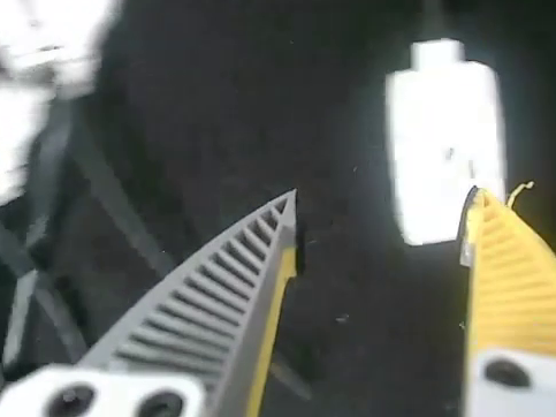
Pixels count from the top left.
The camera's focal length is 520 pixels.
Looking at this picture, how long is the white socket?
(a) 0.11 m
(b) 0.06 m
b
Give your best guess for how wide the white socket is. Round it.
0.04 m
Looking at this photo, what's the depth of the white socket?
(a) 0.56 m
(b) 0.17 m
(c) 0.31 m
b
